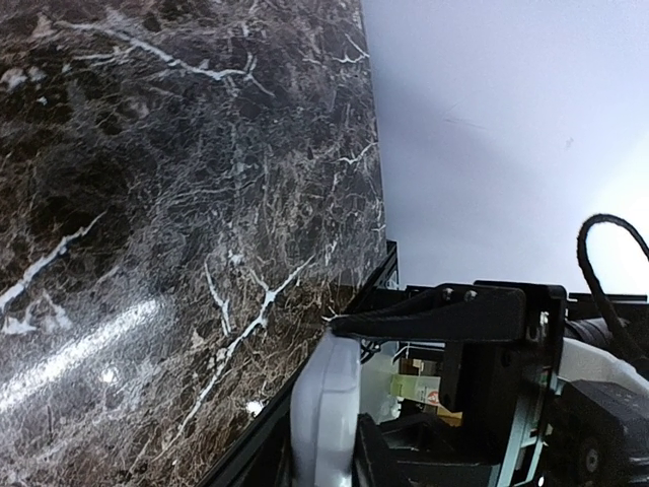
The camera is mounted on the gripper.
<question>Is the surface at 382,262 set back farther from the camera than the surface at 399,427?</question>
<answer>Yes</answer>
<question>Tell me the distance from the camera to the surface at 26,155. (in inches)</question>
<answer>5.3</answer>
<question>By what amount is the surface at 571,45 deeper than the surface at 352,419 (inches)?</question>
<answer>15.7</answer>
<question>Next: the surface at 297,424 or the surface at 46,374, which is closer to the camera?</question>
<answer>surface at 297,424</answer>
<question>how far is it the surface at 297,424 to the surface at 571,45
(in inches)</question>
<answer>30.5</answer>
